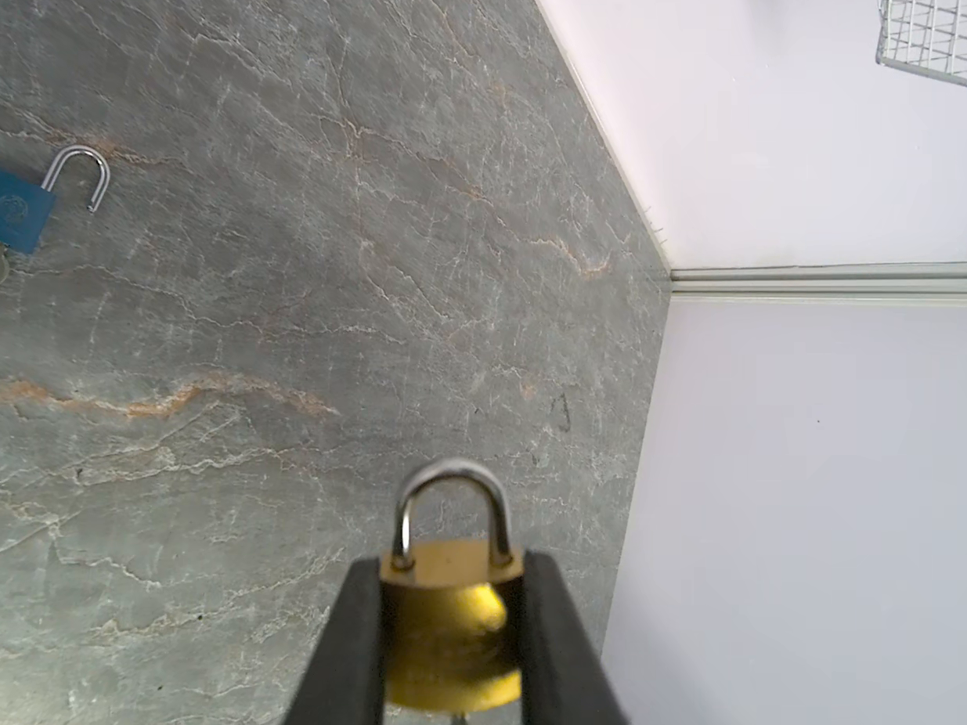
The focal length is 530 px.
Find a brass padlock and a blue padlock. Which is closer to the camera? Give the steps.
Brass padlock: at (449, 580), depth ≈ 8.3 cm
Blue padlock: at (5, 211), depth ≈ 20.0 cm
Depths: 8.3 < 20.0
Closer to the camera: brass padlock
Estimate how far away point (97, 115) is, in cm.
23.2
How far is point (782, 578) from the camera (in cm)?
60.4
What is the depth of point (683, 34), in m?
0.525
